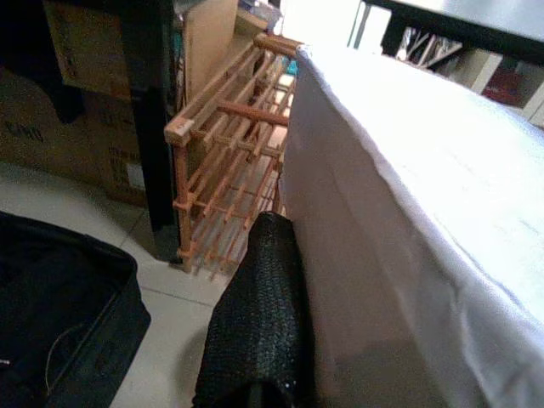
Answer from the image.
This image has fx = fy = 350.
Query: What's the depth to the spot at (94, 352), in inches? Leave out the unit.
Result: 21.5
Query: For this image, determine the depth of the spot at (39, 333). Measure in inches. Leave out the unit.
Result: 22.2
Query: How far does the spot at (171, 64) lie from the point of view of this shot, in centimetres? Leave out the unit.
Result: 54.9
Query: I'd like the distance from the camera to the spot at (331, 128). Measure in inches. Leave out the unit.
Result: 2.8
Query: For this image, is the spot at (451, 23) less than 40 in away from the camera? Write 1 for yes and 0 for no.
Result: 1
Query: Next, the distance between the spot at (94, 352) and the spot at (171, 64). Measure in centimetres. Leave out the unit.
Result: 47.6
